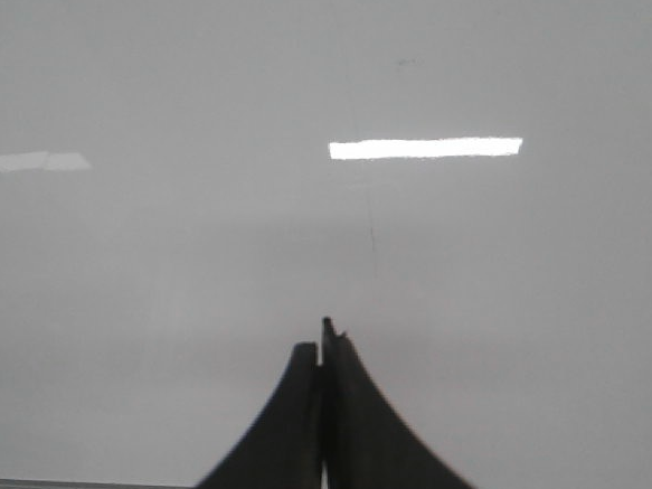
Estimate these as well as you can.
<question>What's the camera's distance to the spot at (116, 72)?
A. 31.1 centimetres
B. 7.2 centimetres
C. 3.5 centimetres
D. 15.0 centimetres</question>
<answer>A. 31.1 centimetres</answer>
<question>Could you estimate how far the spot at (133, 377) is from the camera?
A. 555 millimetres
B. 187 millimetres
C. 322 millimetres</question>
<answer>C. 322 millimetres</answer>
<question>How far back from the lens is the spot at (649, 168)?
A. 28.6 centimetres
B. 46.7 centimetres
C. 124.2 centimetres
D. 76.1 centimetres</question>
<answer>A. 28.6 centimetres</answer>
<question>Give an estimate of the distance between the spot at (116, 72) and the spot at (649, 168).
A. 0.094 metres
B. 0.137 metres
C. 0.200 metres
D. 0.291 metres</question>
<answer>D. 0.291 metres</answer>
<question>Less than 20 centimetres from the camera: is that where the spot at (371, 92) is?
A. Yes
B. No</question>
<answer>B. No</answer>
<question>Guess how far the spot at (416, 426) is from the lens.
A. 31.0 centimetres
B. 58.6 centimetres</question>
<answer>A. 31.0 centimetres</answer>
